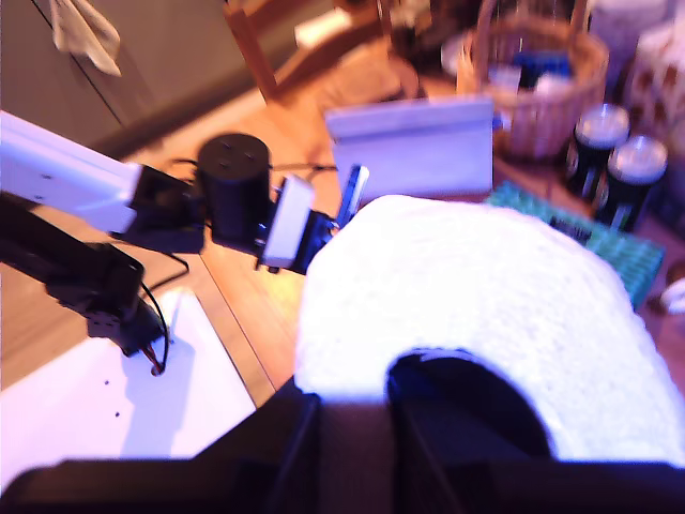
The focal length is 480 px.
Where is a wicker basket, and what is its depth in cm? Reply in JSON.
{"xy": [543, 118], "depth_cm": 64.4}
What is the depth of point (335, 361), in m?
0.092
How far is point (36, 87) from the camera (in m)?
1.828
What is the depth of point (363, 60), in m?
0.899
